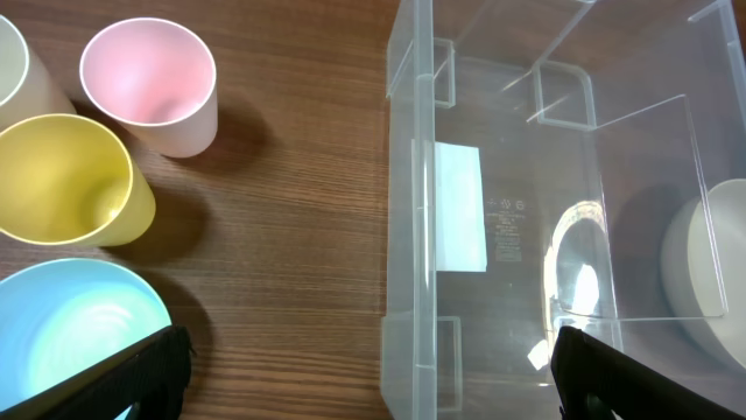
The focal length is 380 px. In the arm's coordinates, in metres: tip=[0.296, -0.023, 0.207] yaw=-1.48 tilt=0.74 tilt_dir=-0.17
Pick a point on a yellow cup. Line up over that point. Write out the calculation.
Yellow cup: pixel (76, 194)
Where the gripper would land: (308, 319)
Offset right in the image ≈ -0.172 m
Offset up in the image ≈ 0.087 m
Image right, in the arm's axes = (cos(yaw), sin(yaw)) = (cos(-1.48), sin(-1.48)) = (0.091, -0.996)
Image up, in the arm's axes = (-sin(yaw), cos(yaw)) = (0.996, 0.091)
Move = offset right · image right + offset up · image up = -0.172 · (0.091, -0.996) + 0.087 · (0.996, 0.091) = (0.071, 0.179) m
New position = tip + move = (0.296, -0.023) + (0.071, 0.179) = (0.367, 0.156) m
Length of the move = √(0.071² + 0.179²) = 0.193 m
Lined up before the move (within 0.02 m)? 0.193 ≥ 0.02, so no
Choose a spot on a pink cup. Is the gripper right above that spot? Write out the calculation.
Pink cup: pixel (148, 74)
Where the gripper would land: (308, 319)
Offset right in the image ≈ -0.129 m
Offset up in the image ≈ 0.174 m
Image right, in the arm's axes = (cos(yaw), sin(yaw)) = (cos(-1.48), sin(-1.48)) = (0.091, -0.996)
Image up, in the arm's axes = (-sin(yaw), cos(yaw)) = (0.996, 0.091)
Move = offset right · image right + offset up · image up = -0.129 · (0.091, -0.996) + 0.174 · (0.996, 0.091) = (0.162, 0.144) m
New position = tip + move = (0.296, -0.023) + (0.162, 0.144) = (0.458, 0.121) m
Length of the move = √(0.162² + 0.144²) = 0.217 m
Lined up (within 0.02 m)? 0.217 ≥ 0.02, so no
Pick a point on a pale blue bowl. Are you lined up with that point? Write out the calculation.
Pale blue bowl: pixel (82, 308)
Where the gripper would land: (308, 319)
Offset right in the image ≈ -0.161 m
Offset up in the image ≈ 0.007 m
Image right, in the arm's axes = (cos(yaw), sin(yaw)) = (cos(-1.48), sin(-1.48)) = (0.091, -0.996)
Image up, in the arm's axes = (-sin(yaw), cos(yaw)) = (0.996, 0.091)
Move = offset right · image right + offset up · image up = -0.161 · (0.091, -0.996) + 0.007 · (0.996, 0.091) = (-0.008, 0.161) m
New position = tip + move = (0.296, -0.023) + (-0.008, 0.161) = (0.288, 0.138) m
Length of the move = √((-0.008)² + 0.161²) = 0.161 m
Lined up (within 0.02 m)? 0.161 ≥ 0.02, so no
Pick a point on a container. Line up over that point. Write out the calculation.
Container: pixel (568, 99)
Where the gripper would land: (308, 319)
Offset right in the image ≈ 0.273 m
Offset up in the image ≈ 0.234 m
Image right, in the arm's axes = (cos(yaw), sin(yaw)) = (cos(-1.48), sin(-1.48)) = (0.091, -0.996)
Image up, in the arm's axes = (-sin(yaw), cos(yaw)) = (0.996, 0.091)
Move = offset right · image right + offset up · image up = 0.273 · (0.091, -0.996) + 0.234 · (0.996, 0.091) = (0.258, -0.251) m
New position = tip + move = (0.296, -0.023) + (0.258, -0.251) = (0.554, -0.274) m
Length of the move = √(0.258² + (-0.251)²) = 0.360 m
Lined up before the move (within 0.02 m)? 0.360 ≥ 0.02, so no
